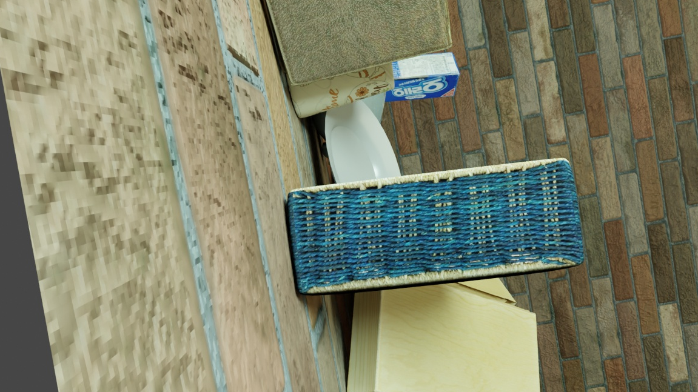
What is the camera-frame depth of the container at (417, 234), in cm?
41.7
